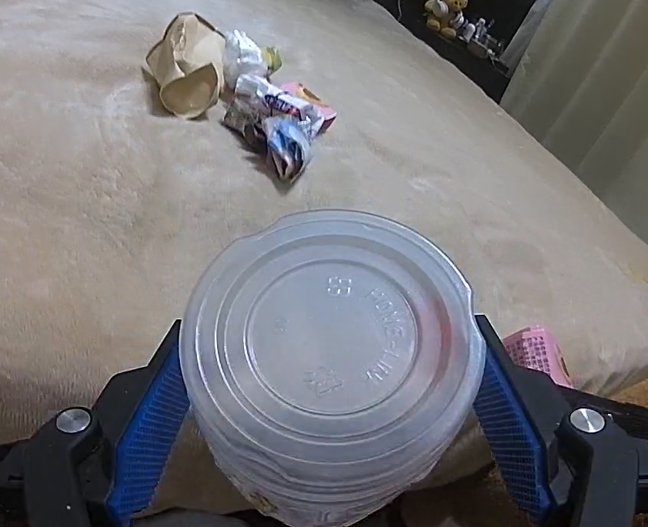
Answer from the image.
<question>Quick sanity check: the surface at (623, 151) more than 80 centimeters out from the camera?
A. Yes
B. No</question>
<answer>A</answer>
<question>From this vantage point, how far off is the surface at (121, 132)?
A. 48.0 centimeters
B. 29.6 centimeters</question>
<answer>B</answer>
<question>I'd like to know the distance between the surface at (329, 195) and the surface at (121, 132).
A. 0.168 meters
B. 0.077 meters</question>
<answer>A</answer>
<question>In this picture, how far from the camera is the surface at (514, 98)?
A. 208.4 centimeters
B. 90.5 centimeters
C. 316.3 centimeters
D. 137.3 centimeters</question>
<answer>A</answer>
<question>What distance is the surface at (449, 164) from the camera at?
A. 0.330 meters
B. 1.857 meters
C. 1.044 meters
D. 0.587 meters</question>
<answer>D</answer>
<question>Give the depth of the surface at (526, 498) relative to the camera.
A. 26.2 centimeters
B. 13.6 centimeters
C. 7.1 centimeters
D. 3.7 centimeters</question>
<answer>C</answer>
